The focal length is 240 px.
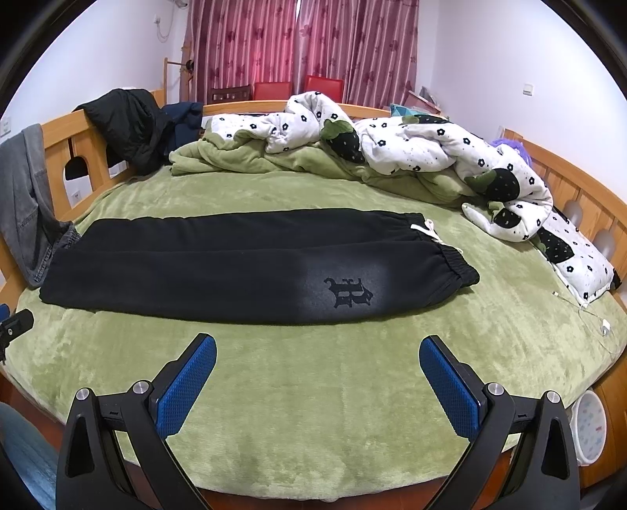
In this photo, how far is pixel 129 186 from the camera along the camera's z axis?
28.29 inches

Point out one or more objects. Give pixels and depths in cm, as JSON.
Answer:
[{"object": "dark printed logo", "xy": [348, 293], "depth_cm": 36.5}, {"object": "flower-printed quilt", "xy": [423, 149], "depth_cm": 63.5}, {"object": "white drawstring", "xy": [426, 230], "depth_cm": 50.7}, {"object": "gathered elastic waistband", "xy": [459, 270], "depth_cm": 40.4}]

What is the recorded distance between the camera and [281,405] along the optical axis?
0.24m

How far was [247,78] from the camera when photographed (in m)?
1.74

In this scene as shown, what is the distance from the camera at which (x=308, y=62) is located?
5.529ft

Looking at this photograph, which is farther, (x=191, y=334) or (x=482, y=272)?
(x=482, y=272)

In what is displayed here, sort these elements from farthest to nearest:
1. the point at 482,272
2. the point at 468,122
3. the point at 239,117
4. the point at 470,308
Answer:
the point at 468,122 → the point at 239,117 → the point at 482,272 → the point at 470,308

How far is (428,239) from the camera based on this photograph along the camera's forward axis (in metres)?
0.49

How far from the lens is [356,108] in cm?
93.8

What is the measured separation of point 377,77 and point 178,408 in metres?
2.71

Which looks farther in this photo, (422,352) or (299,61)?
(299,61)

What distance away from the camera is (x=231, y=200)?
0.62 meters

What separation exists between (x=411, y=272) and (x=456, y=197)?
49.6cm

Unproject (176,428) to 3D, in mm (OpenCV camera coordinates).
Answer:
(-51, 58, 62)

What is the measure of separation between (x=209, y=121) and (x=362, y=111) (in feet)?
2.34

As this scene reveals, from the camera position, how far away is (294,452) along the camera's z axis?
7.90 inches

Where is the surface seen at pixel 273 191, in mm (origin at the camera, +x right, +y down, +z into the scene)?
(-131, -225, 682)

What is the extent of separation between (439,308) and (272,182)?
622mm
